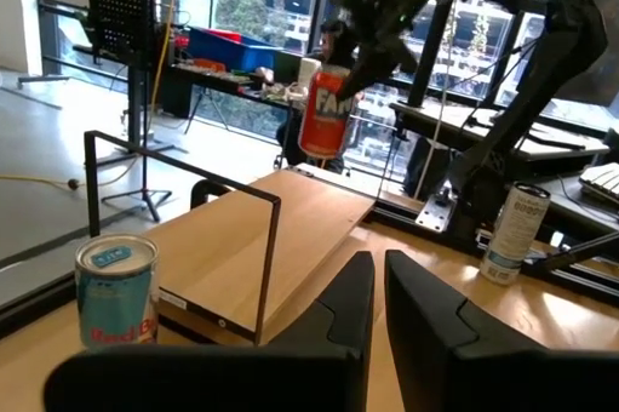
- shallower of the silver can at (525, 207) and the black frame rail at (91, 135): The black frame rail.
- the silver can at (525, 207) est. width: 6 centimeters.
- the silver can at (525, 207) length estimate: 15 centimeters.
